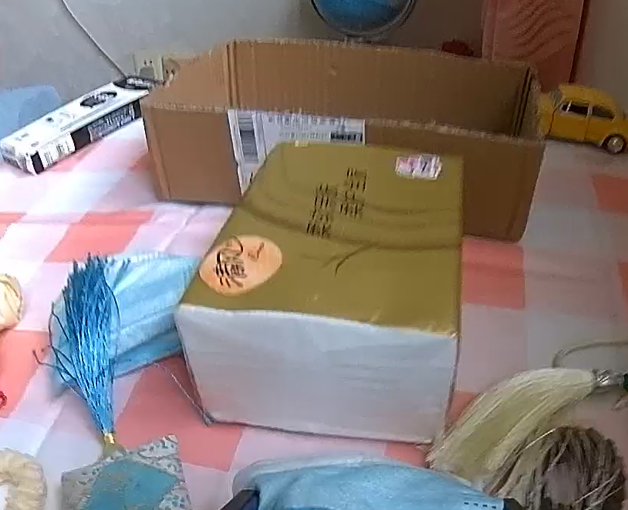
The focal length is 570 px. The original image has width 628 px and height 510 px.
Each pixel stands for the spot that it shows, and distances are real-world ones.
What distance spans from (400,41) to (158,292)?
116.0cm

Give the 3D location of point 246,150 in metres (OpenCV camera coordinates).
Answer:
(-0.038, -0.060, 0.320)

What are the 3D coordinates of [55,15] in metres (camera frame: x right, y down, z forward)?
(-0.705, -0.679, 1.365)

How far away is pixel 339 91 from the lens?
41.9cm

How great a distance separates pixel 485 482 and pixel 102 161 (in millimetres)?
375

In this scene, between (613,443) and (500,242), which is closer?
(613,443)

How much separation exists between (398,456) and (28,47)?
64.81 inches

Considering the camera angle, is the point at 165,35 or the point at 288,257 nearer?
the point at 288,257

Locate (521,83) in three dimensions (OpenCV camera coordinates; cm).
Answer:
(14.0, -12.6, 37.7)

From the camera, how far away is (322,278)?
0.636 feet

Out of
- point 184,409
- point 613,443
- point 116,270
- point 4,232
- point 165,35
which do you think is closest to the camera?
point 613,443

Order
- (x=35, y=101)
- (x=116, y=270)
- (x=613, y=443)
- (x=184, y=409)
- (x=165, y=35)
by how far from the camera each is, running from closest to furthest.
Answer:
(x=613, y=443) → (x=184, y=409) → (x=116, y=270) → (x=35, y=101) → (x=165, y=35)

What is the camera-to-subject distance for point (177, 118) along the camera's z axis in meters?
0.317

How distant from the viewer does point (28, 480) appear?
0.606ft

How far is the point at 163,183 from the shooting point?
1.148ft

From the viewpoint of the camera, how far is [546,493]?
0.545 ft

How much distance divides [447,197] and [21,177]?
0.360 meters

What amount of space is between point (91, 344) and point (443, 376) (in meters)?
0.142

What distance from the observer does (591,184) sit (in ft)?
1.211

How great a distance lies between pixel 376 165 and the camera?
0.853 ft

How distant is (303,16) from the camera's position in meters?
1.268

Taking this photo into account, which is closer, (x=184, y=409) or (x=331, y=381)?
(x=331, y=381)

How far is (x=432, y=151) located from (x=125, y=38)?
133.5cm
